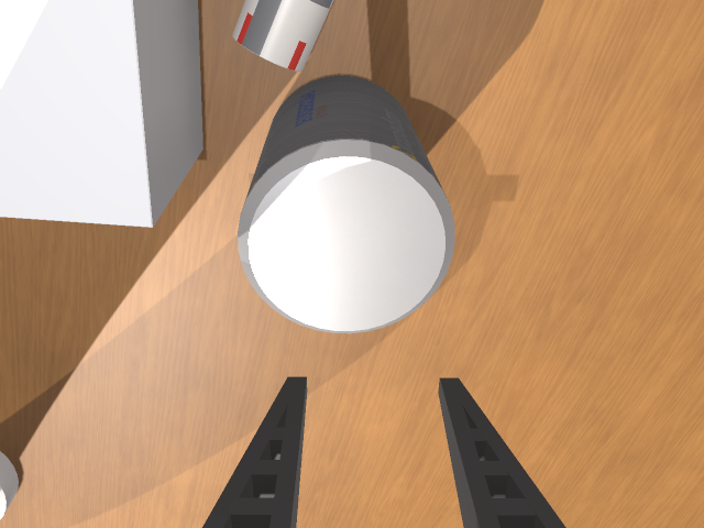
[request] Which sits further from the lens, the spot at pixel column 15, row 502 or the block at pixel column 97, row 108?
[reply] I'd go with the spot at pixel column 15, row 502.
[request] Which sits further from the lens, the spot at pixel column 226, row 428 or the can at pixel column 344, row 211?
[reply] I'd go with the spot at pixel column 226, row 428.
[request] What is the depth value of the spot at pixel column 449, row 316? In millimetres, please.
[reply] The spot at pixel column 449, row 316 sits about 334 mm away.
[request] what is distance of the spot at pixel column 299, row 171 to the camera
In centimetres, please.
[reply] Somewhere near 17.0 cm.
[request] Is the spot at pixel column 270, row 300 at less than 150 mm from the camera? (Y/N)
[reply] N
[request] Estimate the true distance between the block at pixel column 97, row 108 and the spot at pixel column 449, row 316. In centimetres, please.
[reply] 22.6 cm or so.
